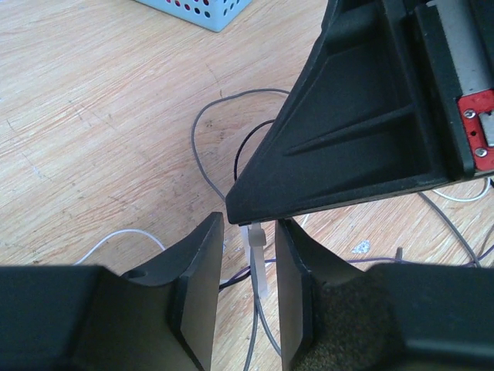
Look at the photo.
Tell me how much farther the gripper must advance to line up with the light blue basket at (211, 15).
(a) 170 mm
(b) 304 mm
(b) 304 mm

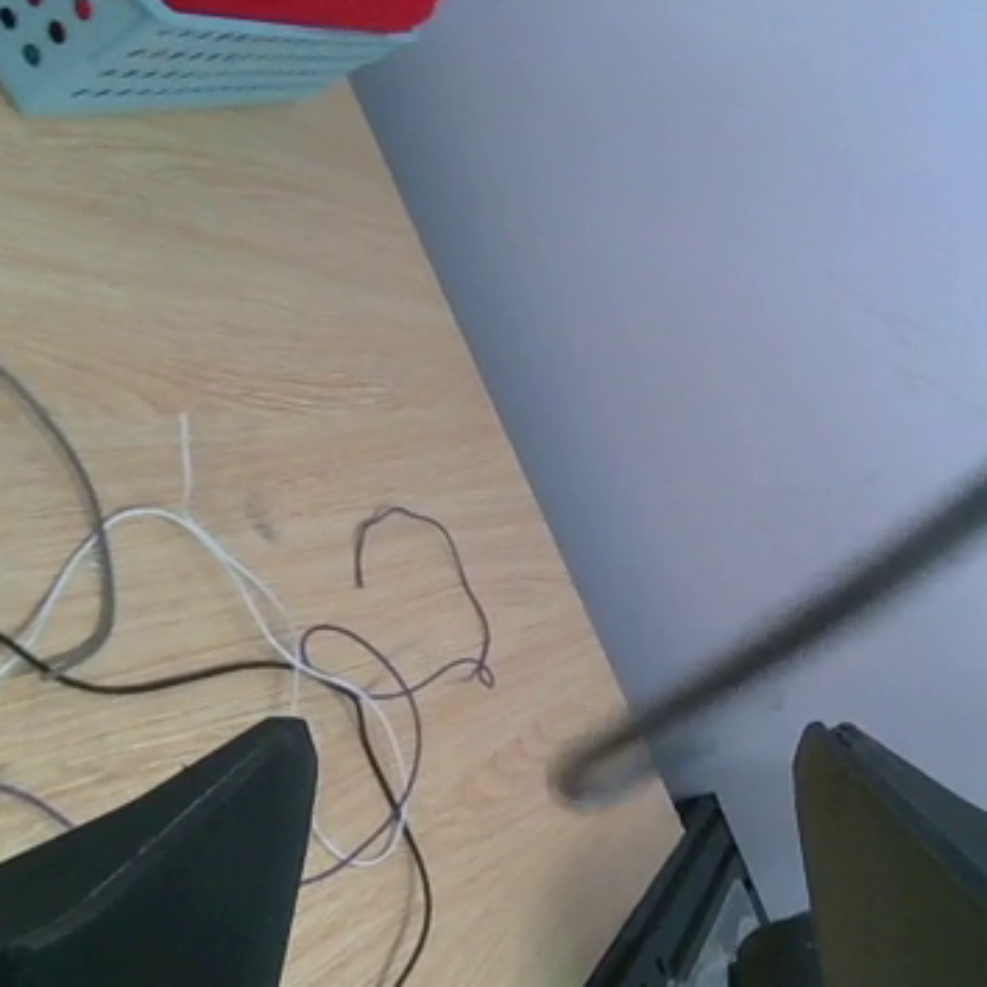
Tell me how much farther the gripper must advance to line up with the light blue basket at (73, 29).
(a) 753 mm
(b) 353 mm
(b) 353 mm

